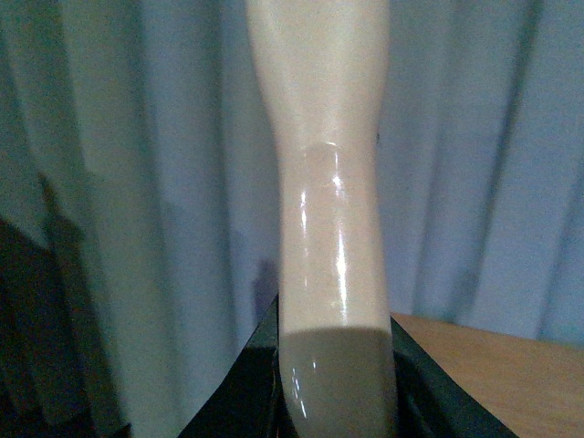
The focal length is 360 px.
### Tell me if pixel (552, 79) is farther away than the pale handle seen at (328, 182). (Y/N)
Y

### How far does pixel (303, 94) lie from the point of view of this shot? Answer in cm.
8.7 centimetres

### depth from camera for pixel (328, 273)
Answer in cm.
7.2 centimetres

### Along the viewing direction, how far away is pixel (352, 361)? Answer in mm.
68 millimetres

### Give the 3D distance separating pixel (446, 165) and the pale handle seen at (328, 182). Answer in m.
0.491 metres

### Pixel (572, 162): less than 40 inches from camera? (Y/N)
Y

